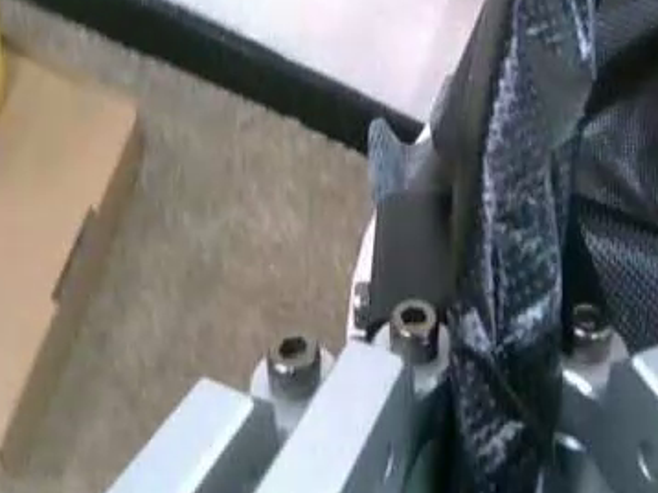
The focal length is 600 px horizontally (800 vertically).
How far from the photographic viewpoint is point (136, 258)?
46.2 centimetres

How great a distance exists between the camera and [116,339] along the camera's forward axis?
17.22 inches

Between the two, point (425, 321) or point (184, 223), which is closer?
point (425, 321)

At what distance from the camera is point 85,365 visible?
426 millimetres

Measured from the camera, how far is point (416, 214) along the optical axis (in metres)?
0.118

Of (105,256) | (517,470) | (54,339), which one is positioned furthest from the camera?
(105,256)

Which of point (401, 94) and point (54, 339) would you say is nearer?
point (54, 339)

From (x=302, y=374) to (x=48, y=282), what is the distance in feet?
1.064

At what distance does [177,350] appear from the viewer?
0.447 m

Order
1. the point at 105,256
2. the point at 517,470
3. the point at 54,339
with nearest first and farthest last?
the point at 517,470, the point at 54,339, the point at 105,256

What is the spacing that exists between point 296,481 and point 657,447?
4.6 cm

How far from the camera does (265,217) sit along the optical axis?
50.4cm

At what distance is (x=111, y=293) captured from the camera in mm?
448

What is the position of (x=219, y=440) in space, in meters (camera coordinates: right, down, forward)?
(-0.013, 0.018, 0.079)

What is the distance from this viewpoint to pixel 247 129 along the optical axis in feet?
1.727

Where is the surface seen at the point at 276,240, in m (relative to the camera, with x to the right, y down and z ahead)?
(-0.041, -0.004, 0.500)

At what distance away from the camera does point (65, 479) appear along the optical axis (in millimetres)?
399

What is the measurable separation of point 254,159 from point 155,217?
0.090 metres

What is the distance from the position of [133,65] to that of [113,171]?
12.8cm

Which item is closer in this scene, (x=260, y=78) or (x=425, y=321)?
(x=425, y=321)

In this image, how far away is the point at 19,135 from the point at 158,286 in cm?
11.9

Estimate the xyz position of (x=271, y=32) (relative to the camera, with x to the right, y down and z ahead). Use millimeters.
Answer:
(-46, -130, 484)

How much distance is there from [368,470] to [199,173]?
44.3cm
